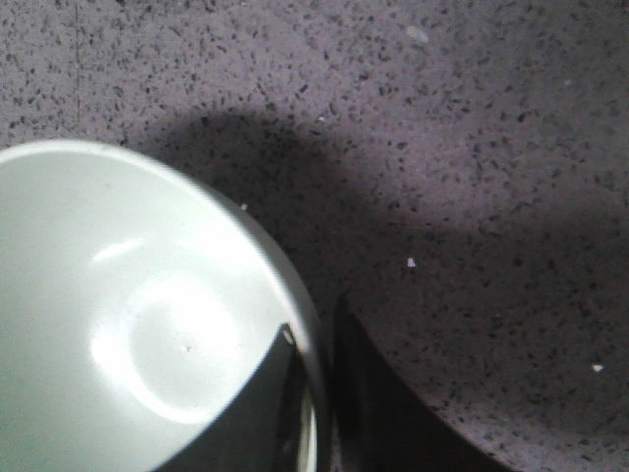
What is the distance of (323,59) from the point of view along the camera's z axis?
15.5 centimetres

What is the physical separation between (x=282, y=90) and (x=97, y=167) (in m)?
0.063

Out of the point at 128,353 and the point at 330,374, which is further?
the point at 128,353

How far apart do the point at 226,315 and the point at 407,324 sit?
0.057m

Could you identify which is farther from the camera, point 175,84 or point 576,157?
point 175,84

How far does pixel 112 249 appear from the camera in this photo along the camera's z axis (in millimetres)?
154

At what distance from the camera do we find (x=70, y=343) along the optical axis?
0.159m

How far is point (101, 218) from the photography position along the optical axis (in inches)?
5.75

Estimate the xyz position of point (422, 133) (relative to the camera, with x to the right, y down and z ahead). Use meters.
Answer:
(0.034, -0.028, 0.148)

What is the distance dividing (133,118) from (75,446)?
0.110 meters

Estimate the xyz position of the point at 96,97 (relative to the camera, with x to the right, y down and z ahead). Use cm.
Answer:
(-7.8, -4.6, 17.8)

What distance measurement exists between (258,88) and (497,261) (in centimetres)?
9.3

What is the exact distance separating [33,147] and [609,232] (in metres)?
0.153

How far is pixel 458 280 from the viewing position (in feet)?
0.483

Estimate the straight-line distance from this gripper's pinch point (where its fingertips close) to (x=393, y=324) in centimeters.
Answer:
4.3

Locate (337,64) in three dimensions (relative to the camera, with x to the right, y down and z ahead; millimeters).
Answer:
(8, -51, 154)

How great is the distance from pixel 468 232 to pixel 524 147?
0.029 metres

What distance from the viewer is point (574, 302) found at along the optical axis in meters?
0.139

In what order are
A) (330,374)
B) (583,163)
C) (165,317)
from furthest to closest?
(165,317)
(583,163)
(330,374)

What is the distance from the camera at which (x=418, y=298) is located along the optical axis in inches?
5.94

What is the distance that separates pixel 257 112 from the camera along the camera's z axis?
16.2 cm

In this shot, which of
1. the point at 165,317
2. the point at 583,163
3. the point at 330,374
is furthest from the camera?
the point at 165,317

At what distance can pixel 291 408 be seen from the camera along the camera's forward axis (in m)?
0.078

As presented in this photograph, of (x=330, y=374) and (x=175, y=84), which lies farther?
(x=175, y=84)

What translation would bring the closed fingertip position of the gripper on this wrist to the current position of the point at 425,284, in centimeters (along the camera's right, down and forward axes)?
(3.2, -1.3, 3.3)

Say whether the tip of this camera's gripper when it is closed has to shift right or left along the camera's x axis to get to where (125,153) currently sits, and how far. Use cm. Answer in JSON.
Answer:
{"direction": "left", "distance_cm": 4.5}

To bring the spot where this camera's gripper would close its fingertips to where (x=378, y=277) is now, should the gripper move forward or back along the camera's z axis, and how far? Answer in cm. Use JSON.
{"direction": "forward", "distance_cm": 3.7}
